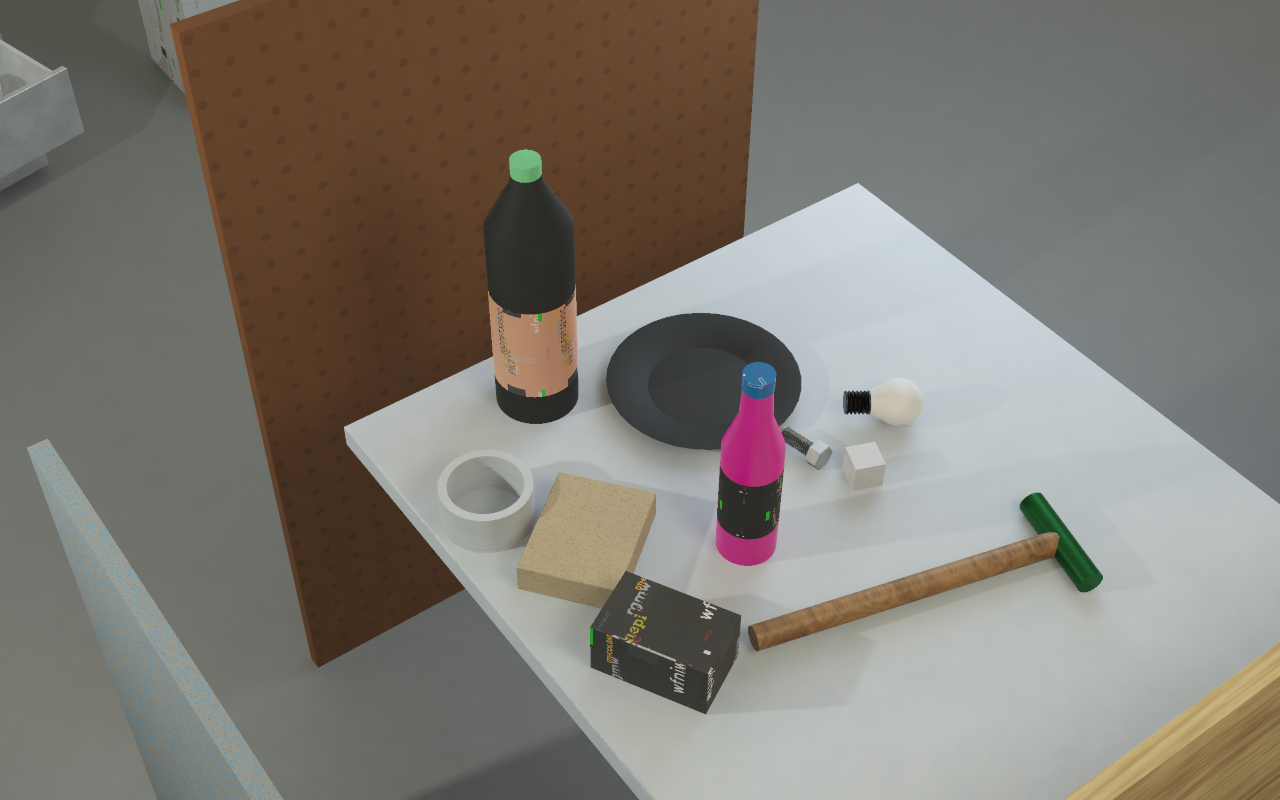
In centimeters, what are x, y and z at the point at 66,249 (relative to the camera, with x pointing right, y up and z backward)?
(-102.2, 26.8, -297.8)

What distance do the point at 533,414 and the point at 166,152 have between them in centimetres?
171.1

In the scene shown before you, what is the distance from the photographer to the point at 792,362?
5.905ft

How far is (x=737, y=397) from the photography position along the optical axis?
1.777 metres

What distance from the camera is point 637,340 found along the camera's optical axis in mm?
1824

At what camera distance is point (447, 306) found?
2065 millimetres

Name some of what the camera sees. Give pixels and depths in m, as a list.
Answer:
- bottle (751,473): 1.526 m

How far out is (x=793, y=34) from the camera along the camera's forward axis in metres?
3.480

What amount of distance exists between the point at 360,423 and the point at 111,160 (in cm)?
164.8

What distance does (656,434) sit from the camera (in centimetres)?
172.4

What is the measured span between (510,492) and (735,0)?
732mm

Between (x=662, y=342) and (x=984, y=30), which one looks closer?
(x=662, y=342)

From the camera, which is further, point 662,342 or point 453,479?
point 662,342

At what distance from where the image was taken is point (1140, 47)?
345.5cm

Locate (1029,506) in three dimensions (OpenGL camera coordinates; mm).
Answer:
(384, -105, -1648)

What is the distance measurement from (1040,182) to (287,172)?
176.1 cm

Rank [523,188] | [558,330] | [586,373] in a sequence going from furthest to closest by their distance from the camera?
[586,373] > [558,330] > [523,188]

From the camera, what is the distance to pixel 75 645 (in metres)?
2.368
